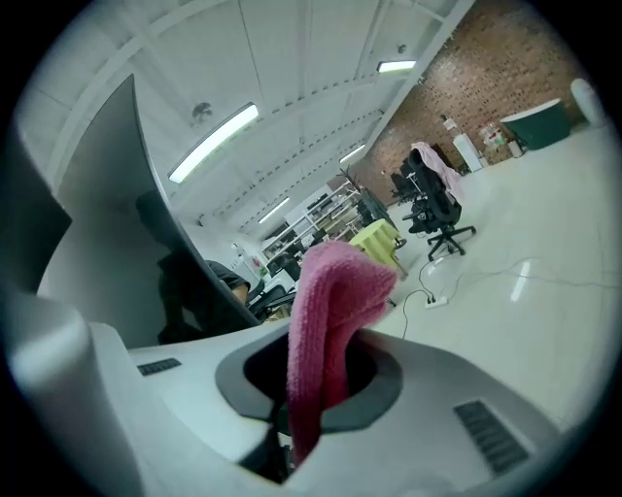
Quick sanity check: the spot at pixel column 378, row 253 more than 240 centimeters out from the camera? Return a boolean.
False

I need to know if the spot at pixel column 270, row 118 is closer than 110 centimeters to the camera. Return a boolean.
False

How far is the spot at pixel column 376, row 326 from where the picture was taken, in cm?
About 128.0 centimeters.

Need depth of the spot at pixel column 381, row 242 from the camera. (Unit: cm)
About 162.5 centimeters.

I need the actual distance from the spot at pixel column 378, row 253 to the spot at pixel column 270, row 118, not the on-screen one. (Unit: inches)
About 95.6 inches.

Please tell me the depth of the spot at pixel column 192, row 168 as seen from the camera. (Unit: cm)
About 121.4 centimeters.

